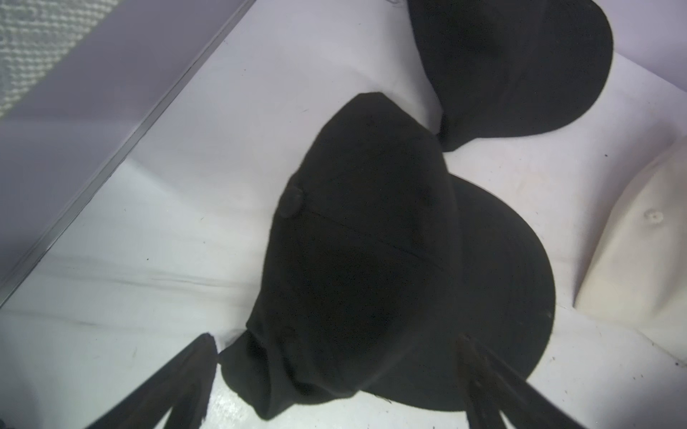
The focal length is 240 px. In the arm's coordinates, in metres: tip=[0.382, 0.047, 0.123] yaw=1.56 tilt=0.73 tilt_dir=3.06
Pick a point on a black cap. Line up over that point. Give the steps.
Black cap: pixel (509, 49)
Spot straight below the gripper: (330, 312)
Gap right in the picture ≈ 0.130 m
Gap up in the picture ≈ 0.179 m
Picture right, in the arm's axes = (cos(yaw), sin(yaw)) = (cos(1.56), sin(1.56)) = (0.011, 1.000)
Picture up, in the arm's axes = (-sin(yaw), cos(yaw)) = (-1.000, 0.011)
Move = gap right × picture right + gap up × picture up = 0.130 × (0.011, 1.000) + 0.179 × (-1.000, 0.011) = (-0.178, 0.132) m
Goal = tip + move = (0.382, 0.047) + (-0.178, 0.132) = (0.204, 0.179) m
Distance to move = √((-0.178)² + 0.132²) = 0.222 m
Lined up before the move (within 0.02 m)? 0.222 ≥ 0.02, so no
